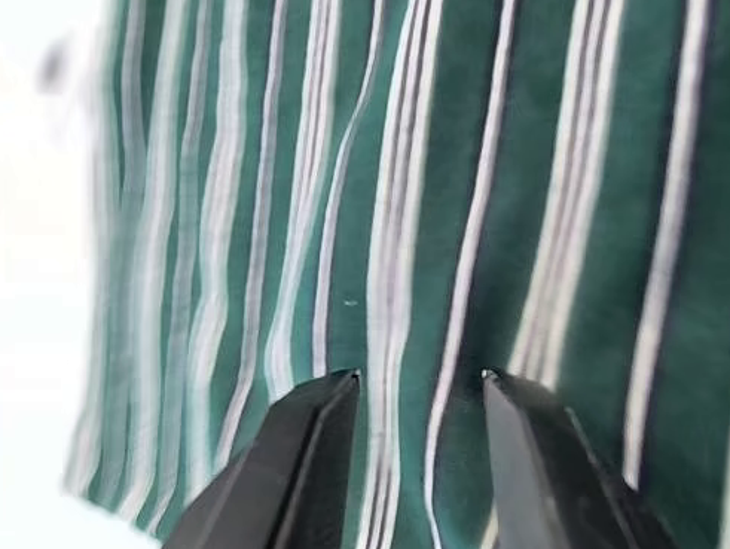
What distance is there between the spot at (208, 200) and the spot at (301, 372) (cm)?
~8.1 centimeters
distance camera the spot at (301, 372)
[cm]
~13.9 centimeters
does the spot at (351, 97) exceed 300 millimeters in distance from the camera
No
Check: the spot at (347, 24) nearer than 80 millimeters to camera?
No
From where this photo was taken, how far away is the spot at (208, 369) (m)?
~0.175 meters
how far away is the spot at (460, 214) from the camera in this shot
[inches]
~4.2 inches
